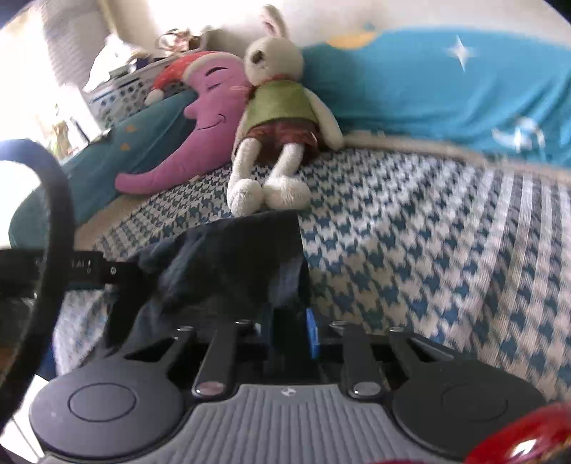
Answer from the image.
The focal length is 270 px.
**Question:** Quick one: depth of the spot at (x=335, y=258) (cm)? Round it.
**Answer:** Approximately 21 centimetres

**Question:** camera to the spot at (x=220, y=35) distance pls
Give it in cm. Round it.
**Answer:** Approximately 55 centimetres

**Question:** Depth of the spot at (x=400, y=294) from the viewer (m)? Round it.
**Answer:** Approximately 0.17 metres

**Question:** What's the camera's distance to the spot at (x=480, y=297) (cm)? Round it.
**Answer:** Approximately 13 centimetres

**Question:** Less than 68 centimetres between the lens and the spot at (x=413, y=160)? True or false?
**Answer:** True

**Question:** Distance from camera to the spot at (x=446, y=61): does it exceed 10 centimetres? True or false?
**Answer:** True

